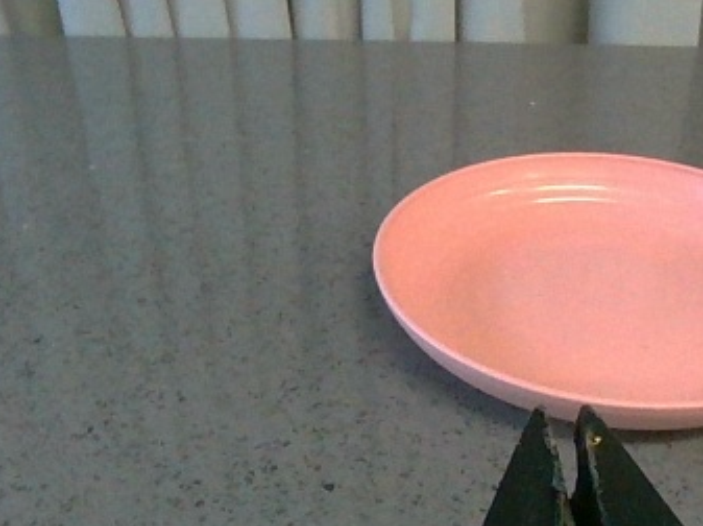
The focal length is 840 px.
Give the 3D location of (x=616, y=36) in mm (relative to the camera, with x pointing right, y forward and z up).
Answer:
(231, 698, 198)

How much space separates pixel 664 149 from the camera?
496mm

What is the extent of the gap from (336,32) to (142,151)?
0.27 m

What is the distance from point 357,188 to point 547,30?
13.87 inches

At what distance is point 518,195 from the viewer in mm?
400

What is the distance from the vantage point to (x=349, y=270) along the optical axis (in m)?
0.38

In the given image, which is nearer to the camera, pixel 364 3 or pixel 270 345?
pixel 270 345

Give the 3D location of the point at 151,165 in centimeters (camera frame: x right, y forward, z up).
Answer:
(-11.3, 49.8, 5.6)

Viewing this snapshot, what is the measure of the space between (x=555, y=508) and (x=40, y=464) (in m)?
0.24

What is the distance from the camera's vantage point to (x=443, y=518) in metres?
0.25

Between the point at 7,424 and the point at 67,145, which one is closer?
the point at 7,424

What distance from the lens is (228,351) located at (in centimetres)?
33.3

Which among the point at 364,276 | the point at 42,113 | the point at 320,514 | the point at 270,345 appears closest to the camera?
the point at 320,514

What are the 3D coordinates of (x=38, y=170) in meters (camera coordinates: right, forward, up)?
(-0.175, 0.498, 0.053)

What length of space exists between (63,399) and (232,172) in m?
0.20

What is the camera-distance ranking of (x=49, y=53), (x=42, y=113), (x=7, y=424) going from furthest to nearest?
(x=49, y=53), (x=42, y=113), (x=7, y=424)

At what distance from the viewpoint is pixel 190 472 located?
276 mm

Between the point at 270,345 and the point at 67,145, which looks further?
the point at 67,145

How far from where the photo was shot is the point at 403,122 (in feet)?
1.80

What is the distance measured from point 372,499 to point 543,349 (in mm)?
94

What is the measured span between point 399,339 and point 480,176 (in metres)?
0.11

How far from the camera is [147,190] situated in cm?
46.6

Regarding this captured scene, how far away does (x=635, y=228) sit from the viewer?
38.4 cm
